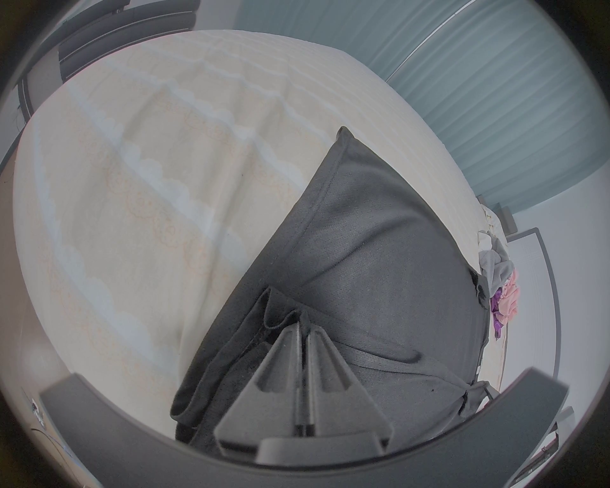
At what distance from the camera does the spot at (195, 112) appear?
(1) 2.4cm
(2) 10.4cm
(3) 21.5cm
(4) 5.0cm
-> 2
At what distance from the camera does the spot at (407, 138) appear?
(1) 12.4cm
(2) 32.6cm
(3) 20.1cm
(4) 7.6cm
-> 2
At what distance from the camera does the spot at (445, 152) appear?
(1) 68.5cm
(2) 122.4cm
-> 1
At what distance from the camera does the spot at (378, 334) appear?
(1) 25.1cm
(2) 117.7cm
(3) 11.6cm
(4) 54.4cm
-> 3
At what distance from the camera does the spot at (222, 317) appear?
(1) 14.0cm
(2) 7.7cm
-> 2
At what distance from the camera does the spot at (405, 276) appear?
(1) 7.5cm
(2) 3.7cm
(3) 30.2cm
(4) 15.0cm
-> 4
